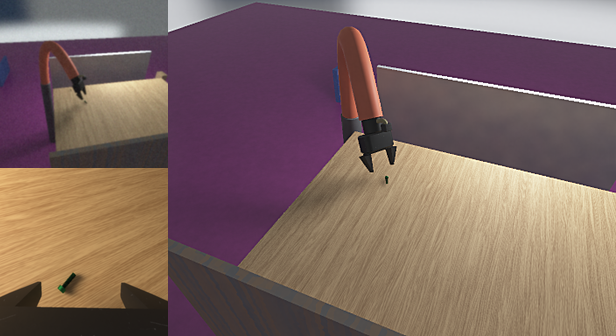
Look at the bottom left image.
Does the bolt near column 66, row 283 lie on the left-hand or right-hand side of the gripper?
Left.

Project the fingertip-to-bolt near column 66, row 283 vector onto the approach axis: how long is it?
46 mm.

